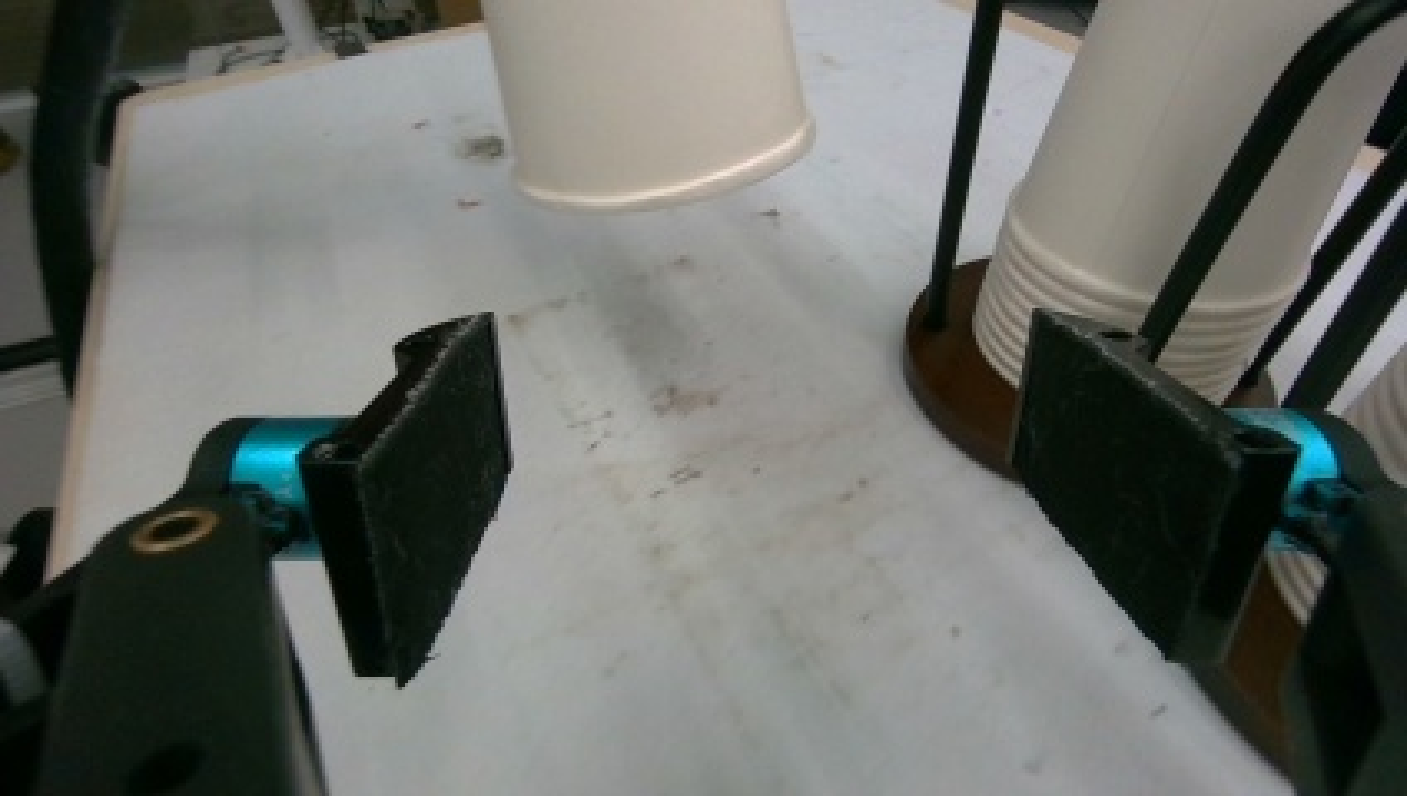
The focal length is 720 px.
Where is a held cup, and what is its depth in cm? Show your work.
Pixel: (655, 84)
Endpoints: (506, 106), (804, 106)
Span in pixels = 804 - 506 = 298 px
True span ≈ 6.7 cm
Depth = focal length · true span / span in pixels = 720 · 6.7 / 298 = 16.2 cm
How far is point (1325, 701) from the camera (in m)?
0.06
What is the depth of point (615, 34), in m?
0.14
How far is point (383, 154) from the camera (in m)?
0.36
